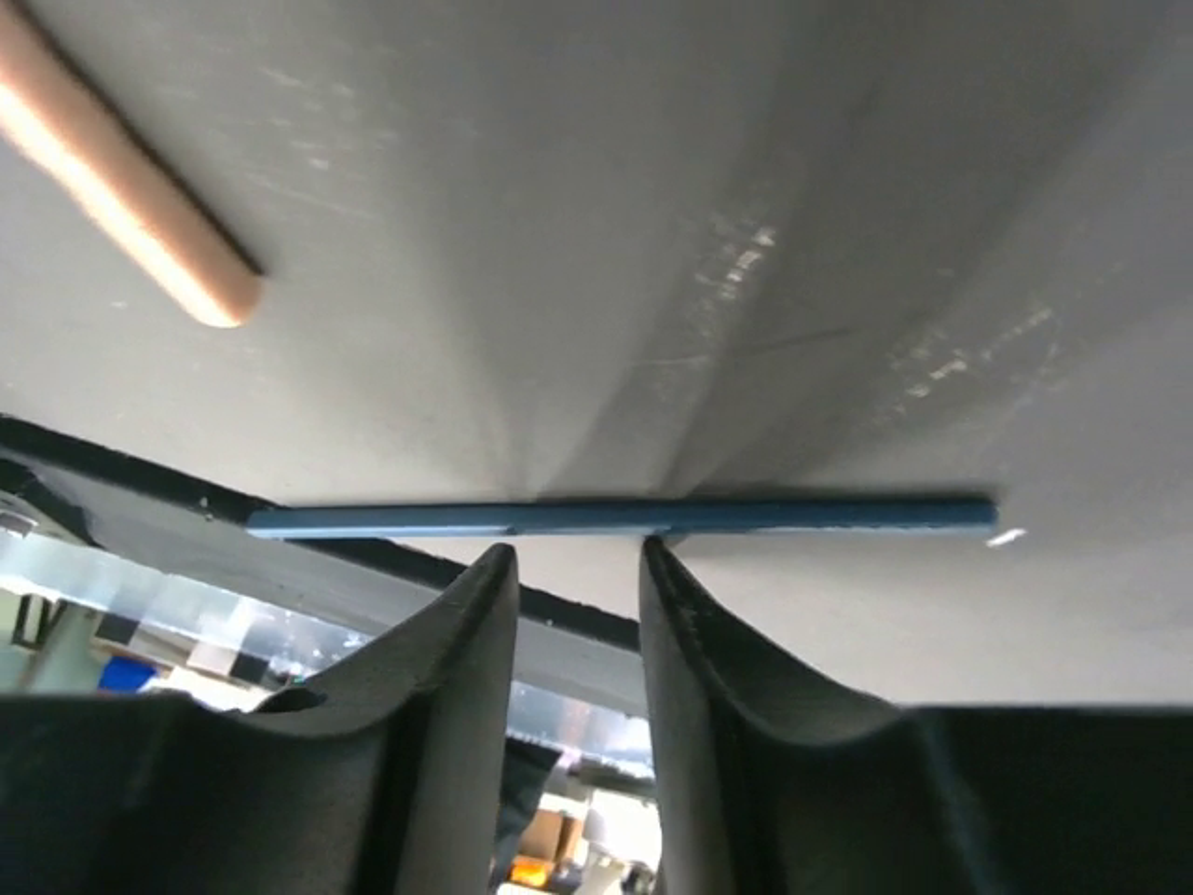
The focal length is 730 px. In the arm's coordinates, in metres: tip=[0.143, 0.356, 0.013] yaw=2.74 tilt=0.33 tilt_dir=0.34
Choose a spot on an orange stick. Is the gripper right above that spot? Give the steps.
Orange stick: at (51, 116)
Spot straight below the gripper: (583, 532)
Error right in the image ≈ -0.049 m
Error up in the image ≈ 0.095 m
Image right, in the arm's axes = (cos(yaw), sin(yaw)) = (cos(2.74), sin(2.74)) = (-0.920, 0.391)
Image up, in the arm's axes = (-sin(yaw), cos(yaw)) = (-0.391, -0.920)
Move = error right · image right + error up · image up = -0.049 · (-0.920, 0.391) + 0.095 · (-0.391, -0.920) = (0.008, -0.107) m
New position = tip + move = (0.143, 0.356) + (0.008, -0.107) = (0.151, 0.249) m
Distance to move = √(0.008² + (-0.107)²) = 0.107 m
Lined up (within 0.02 m)? 0.107 ≥ 0.02, so no
